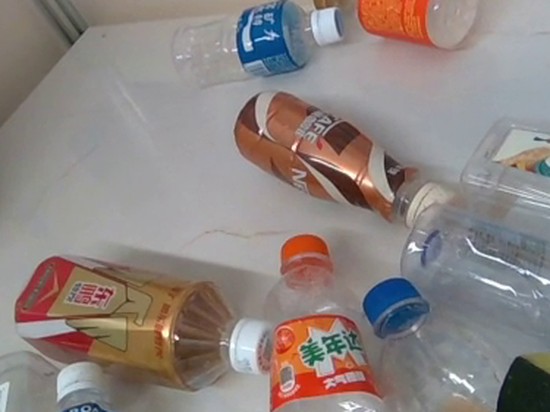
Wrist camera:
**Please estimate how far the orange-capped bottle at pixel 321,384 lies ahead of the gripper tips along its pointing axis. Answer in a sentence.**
The approach-axis offset between the TCP and the orange-capped bottle at pixel 321,384 is 12.7 centimetres.

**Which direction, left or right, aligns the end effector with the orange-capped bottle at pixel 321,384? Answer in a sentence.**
In the photo, the orange-capped bottle at pixel 321,384 is found to the right of the gripper.

